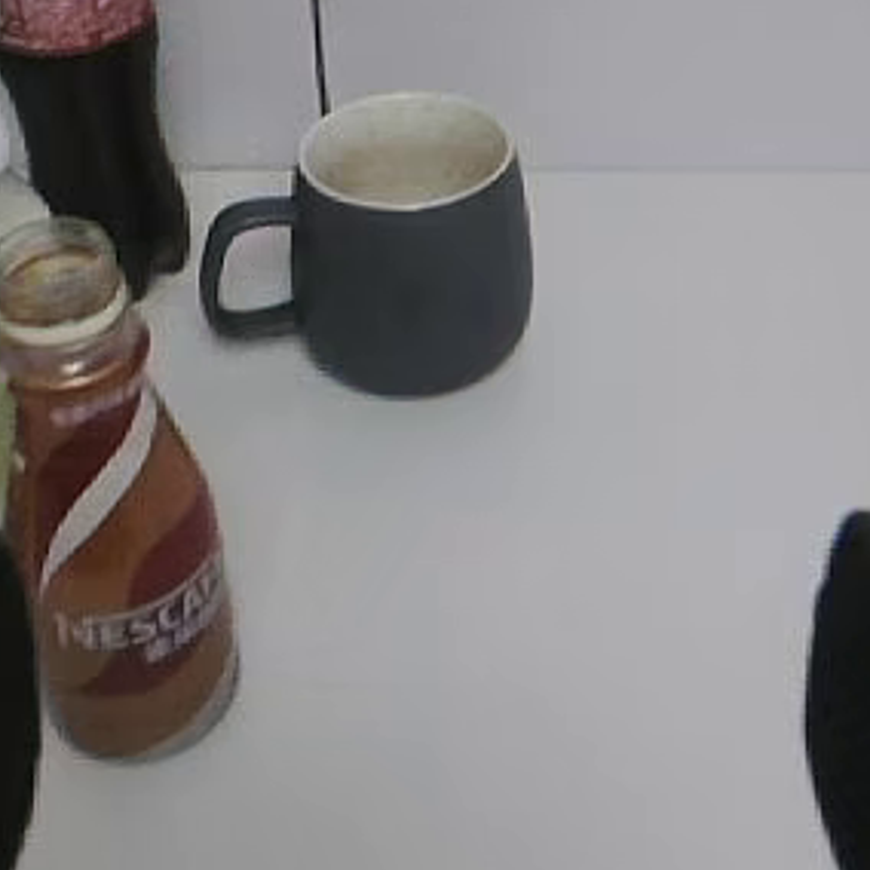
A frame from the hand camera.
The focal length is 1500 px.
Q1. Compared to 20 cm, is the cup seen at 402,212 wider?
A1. no

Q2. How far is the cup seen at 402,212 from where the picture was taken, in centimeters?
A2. 48.7

